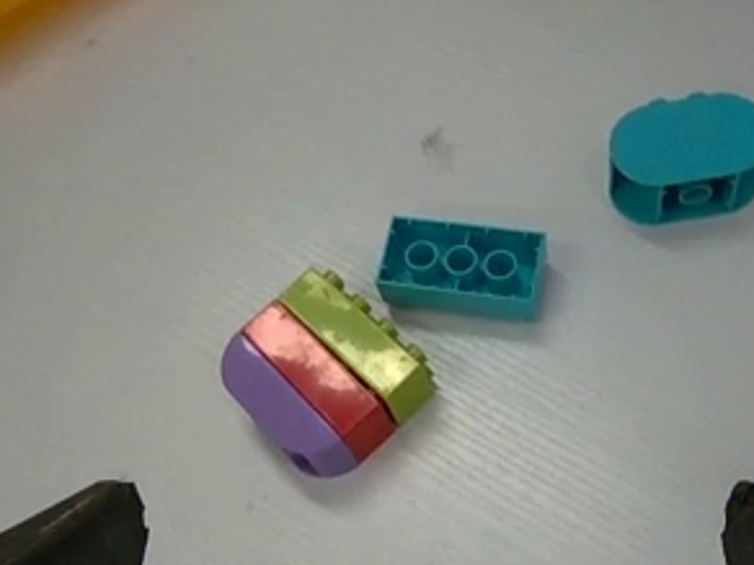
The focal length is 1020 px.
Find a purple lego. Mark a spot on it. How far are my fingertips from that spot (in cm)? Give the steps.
Where the fingertips would meet: at (427, 505), depth ≈ 14.9 cm
Purple lego: at (272, 403), depth ≈ 38.0 cm
Ahead = object depth - fingertip depth = 38.0 - 14.9 = 23.1 cm
Right of the fingertips ≈ -5.8 cm
Down from the fingertips ≈ -0.5 cm
Straight-line distance = √(ahead² + right² + down²) = √(23.1² + (-5.8)² + (-0.5)²) = 23.8 cm
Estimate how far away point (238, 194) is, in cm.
45.7
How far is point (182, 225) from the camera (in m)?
0.455
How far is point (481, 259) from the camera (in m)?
0.415
